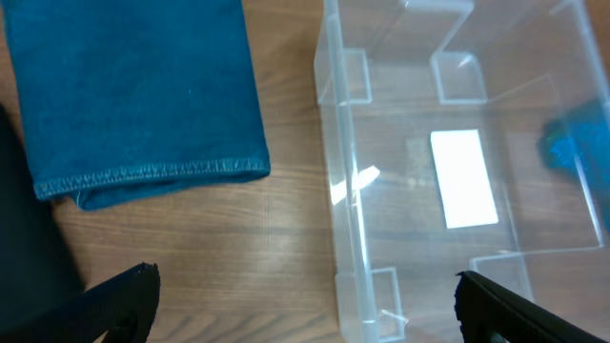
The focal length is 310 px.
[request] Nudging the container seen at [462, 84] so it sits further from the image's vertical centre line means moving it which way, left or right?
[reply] right
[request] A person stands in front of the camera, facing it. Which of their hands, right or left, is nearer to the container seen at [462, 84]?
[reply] left
